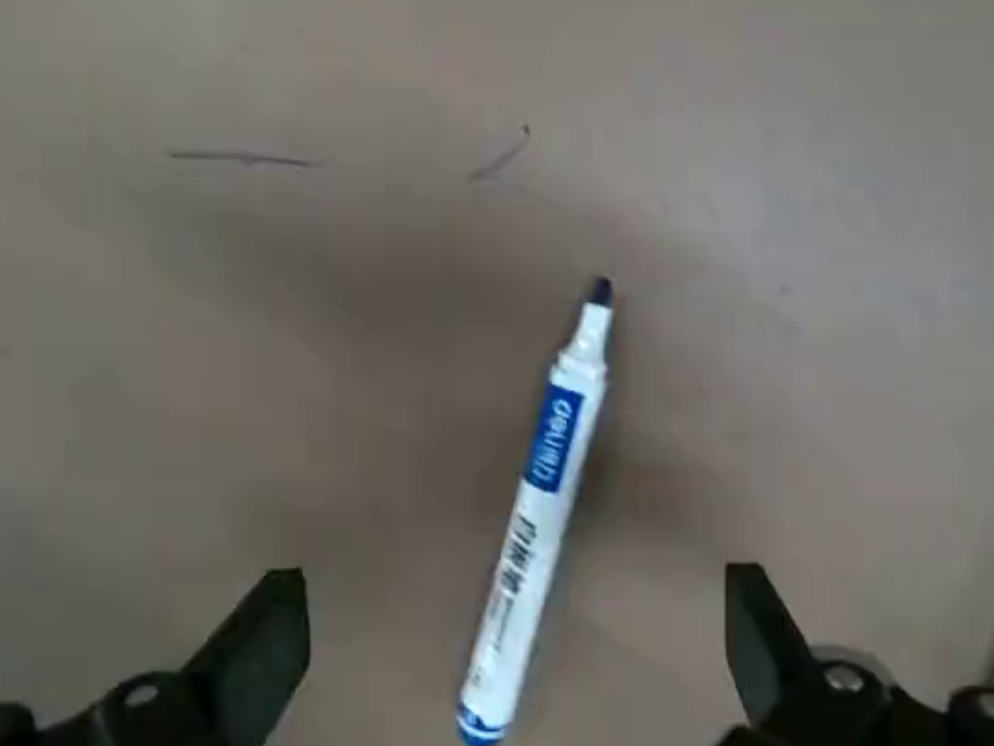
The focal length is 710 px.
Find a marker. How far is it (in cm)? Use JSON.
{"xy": [578, 382], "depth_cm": 18.8}
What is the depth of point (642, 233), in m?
0.193
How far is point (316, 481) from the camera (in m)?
0.209
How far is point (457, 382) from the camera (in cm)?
20.2
